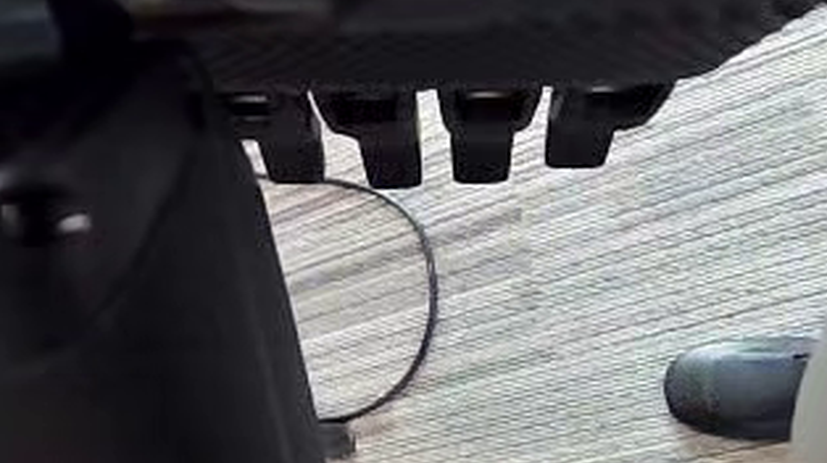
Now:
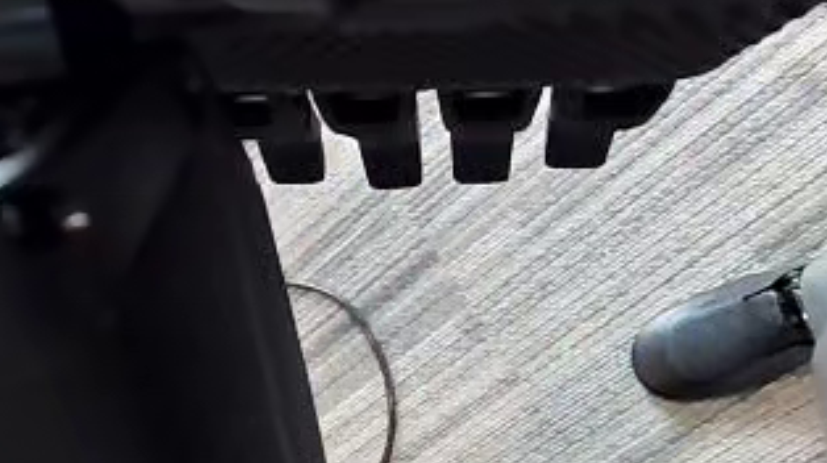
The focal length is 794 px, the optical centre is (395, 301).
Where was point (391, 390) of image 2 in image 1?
[431, 323]
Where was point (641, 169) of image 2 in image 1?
[744, 205]
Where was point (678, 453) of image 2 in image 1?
out of view
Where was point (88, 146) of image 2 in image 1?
on the gripper
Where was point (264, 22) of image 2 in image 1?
on the gripper
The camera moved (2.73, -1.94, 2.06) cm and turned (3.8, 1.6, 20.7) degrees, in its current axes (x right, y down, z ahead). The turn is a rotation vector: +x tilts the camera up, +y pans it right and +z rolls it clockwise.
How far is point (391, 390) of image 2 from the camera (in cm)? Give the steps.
Match in image 1: (431, 323)
Lens distortion: small
Corrected for the turn = (431, 323) rotated by (-3.8, -1.6, -20.7) degrees = (424, 364)
Disparity in x = 424 - 391 = 33 px
Pixels from centre = 424 - 395 = 29 px
Depth = (focal length * move right - pixels from centre * move ahead) / disparity = (794 * 2.73 - 29 * 2.06) / 33 = (2167.62 - 59.74) / 33 = 2107.88 / 33 = 63.9 cm
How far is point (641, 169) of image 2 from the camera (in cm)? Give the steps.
Match in image 1: (744, 205)
Lens distortion: small
Corrected for the turn = (744, 205) rotated by (-3.8, -1.6, -20.7) degrees = (669, 147)
Disparity in x = 669 - 641 = 28 px
Pixels from centre = 669 - 395 = 274 px
Depth = (focal length * move right - pixels from centre * move ahead) / disparity = (794 * 2.73 - 274 * 2.06) / 28 = (2167.62 - 564.44) / 28 = 1603.18 / 28 = 57.3 cm
